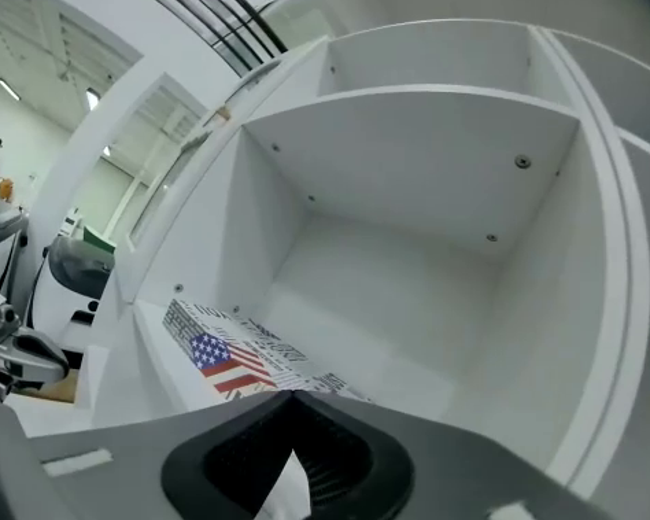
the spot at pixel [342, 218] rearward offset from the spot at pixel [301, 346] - 10.3 centimetres
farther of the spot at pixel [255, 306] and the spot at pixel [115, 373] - the spot at pixel [255, 306]
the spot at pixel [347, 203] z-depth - 38.6 centimetres
